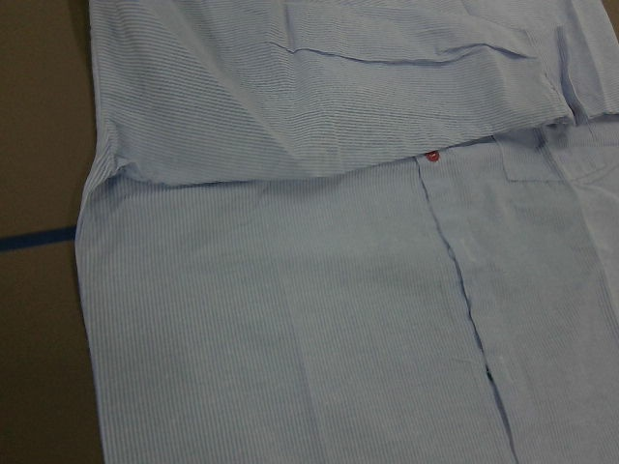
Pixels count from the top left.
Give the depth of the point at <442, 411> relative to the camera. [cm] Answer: 31.7cm
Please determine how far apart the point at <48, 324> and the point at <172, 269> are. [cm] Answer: 8.3cm
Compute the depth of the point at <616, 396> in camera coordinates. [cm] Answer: 35.0cm
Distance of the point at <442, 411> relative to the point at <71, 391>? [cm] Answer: 24.6cm
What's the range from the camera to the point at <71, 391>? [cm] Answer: 27.6cm
